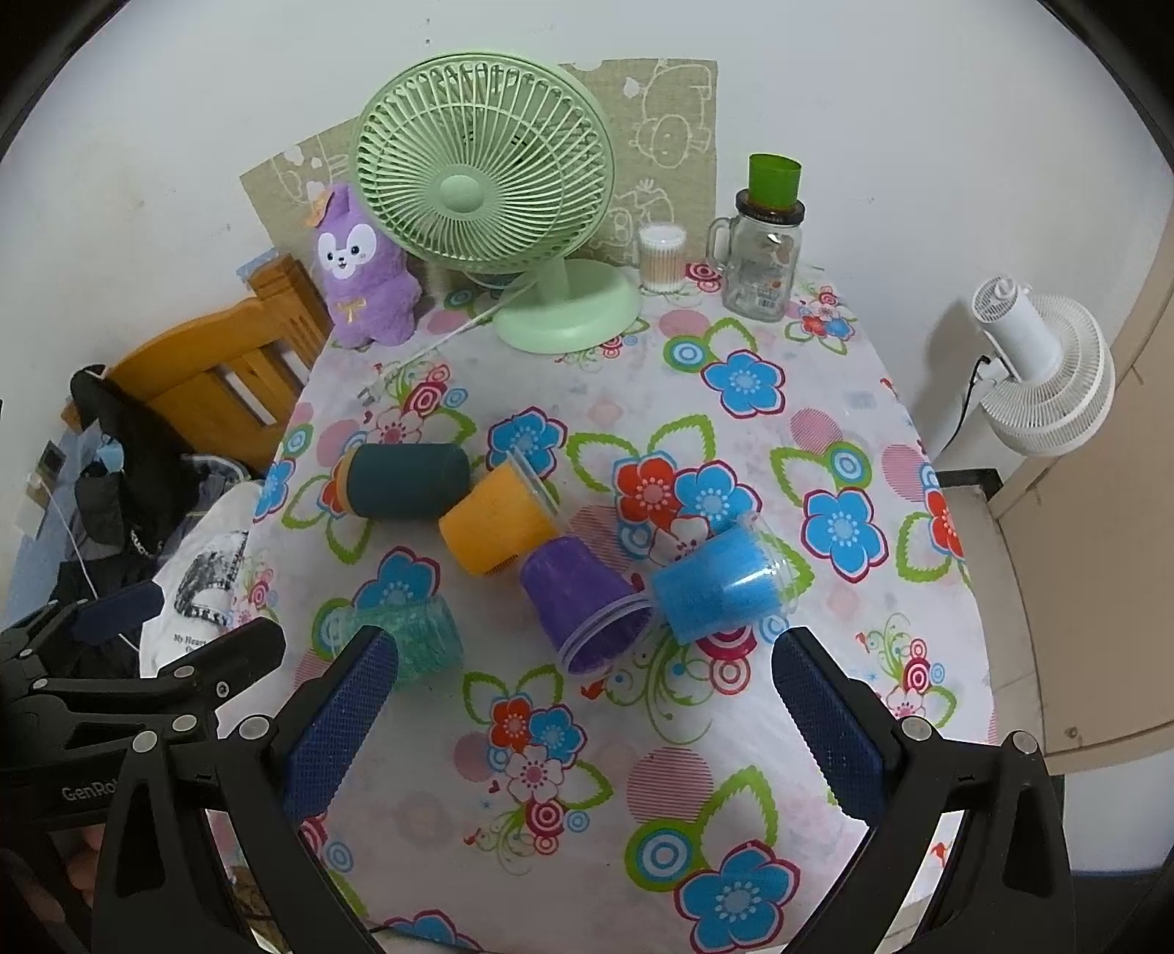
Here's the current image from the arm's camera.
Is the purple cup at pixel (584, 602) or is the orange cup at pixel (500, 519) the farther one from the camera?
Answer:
the orange cup
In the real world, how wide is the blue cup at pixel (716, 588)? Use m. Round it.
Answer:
0.08 metres
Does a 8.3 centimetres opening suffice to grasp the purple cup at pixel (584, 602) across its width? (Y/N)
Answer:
Y
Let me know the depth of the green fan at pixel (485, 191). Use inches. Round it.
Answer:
10 inches
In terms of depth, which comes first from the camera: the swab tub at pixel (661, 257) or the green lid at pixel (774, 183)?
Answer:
the green lid
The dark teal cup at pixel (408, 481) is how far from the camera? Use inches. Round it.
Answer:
14 inches
